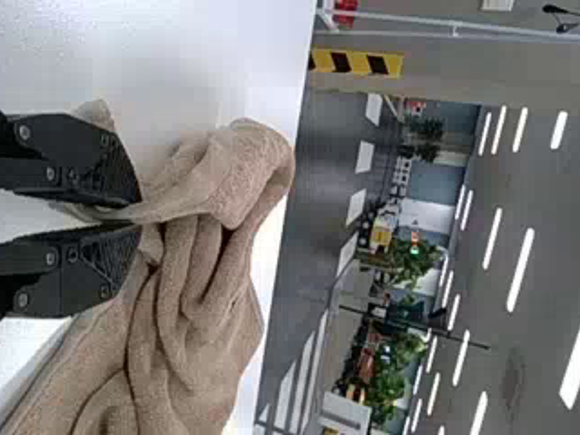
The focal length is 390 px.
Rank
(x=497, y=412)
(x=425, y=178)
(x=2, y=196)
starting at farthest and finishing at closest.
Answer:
(x=425, y=178) → (x=497, y=412) → (x=2, y=196)

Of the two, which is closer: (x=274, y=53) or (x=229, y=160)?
(x=229, y=160)

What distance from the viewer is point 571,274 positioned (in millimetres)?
4218

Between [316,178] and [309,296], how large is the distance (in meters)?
1.638

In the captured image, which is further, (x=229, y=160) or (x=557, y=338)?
(x=557, y=338)

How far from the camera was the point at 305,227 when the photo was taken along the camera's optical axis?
13.564 feet

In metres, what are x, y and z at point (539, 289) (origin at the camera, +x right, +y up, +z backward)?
(3.134, -0.904, -5.042)

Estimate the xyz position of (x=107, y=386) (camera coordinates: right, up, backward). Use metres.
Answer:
(-0.127, -0.118, -0.266)

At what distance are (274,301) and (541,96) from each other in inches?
99.33

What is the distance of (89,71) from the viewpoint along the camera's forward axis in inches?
8.29

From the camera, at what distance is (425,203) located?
14058 mm

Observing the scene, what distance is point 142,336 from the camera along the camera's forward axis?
283 millimetres

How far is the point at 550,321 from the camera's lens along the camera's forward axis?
449.5 centimetres

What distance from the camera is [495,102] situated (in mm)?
2390

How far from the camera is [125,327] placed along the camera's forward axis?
0.895 feet

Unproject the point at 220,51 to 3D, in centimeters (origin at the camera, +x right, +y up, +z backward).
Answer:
(-6.1, 14.4, -33.7)

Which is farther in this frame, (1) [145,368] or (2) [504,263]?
(2) [504,263]

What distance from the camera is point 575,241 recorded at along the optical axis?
4288 mm

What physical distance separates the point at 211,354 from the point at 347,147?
207.80 inches

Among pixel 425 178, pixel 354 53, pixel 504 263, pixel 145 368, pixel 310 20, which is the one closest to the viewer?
pixel 145 368

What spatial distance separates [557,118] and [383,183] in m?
5.468

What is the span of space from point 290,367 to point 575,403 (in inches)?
110.42

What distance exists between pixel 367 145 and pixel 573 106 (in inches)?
203.60
